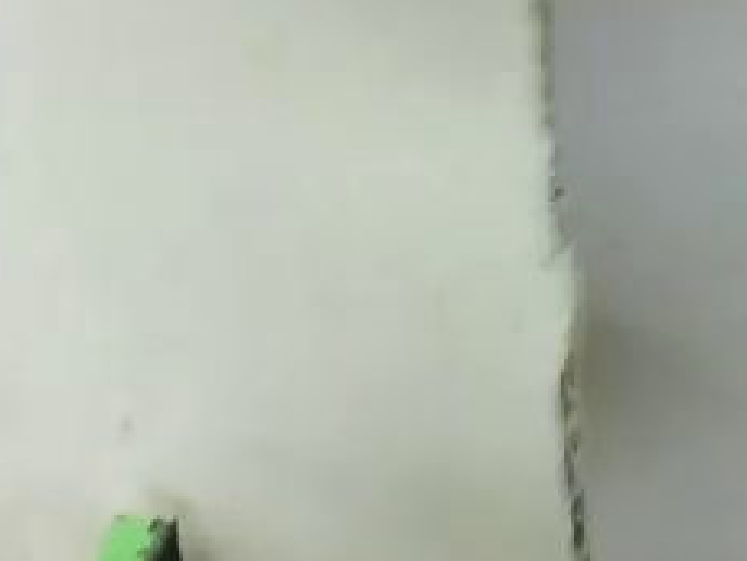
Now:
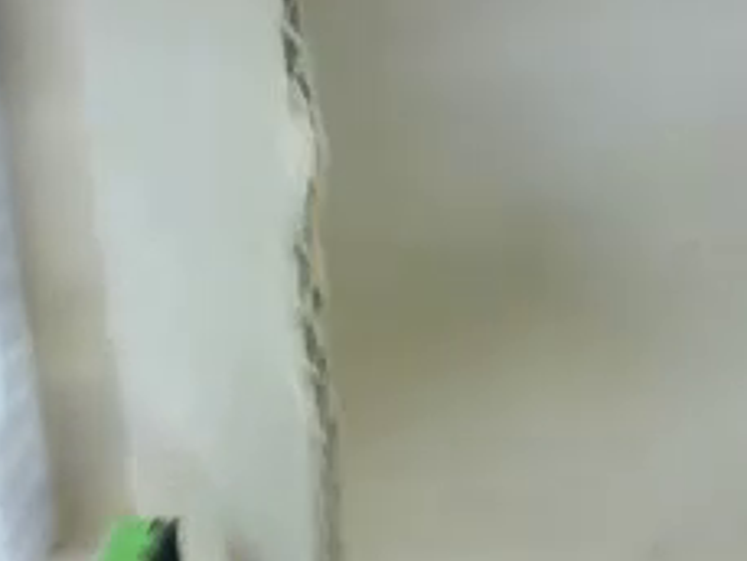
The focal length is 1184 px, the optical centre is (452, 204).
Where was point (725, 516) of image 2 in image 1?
out of view
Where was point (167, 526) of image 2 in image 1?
on the gripper
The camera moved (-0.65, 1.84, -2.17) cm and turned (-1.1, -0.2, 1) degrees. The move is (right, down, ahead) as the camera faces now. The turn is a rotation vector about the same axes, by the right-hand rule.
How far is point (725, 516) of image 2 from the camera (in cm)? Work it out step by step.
Match in image 1: out of view, so can't triangulate
Estimated depth ≈ 34.0 cm
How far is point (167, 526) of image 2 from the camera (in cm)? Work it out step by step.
Match in image 1: it moves with the camera, so can't triangulate
Estimated depth ≈ 14.7 cm
